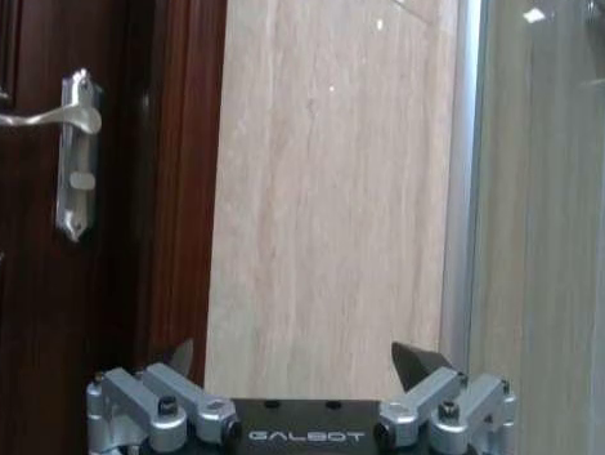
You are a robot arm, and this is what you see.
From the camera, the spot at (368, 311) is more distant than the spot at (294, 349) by 9.4 centimeters.
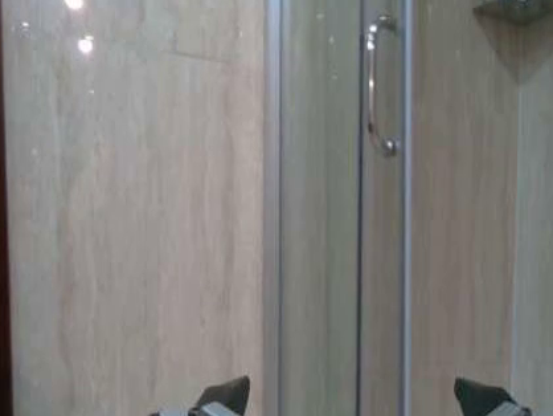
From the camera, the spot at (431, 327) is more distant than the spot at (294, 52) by 17.2 centimeters.
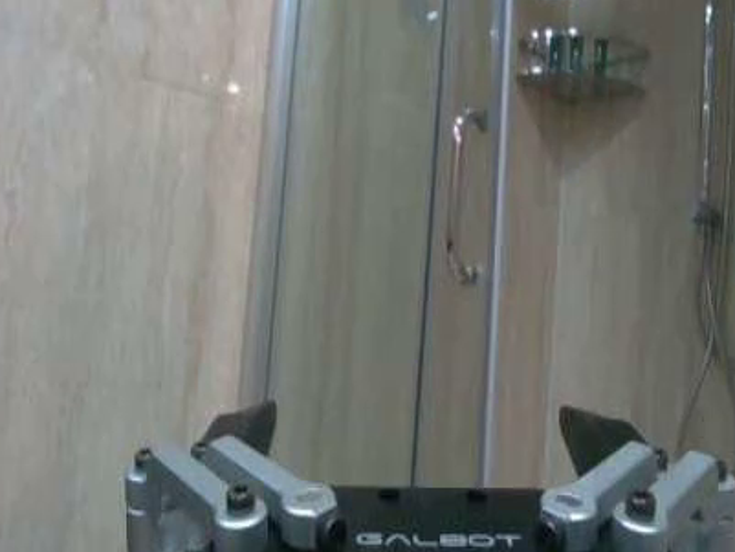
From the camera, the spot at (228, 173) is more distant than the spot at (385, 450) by 22.4 centimeters.
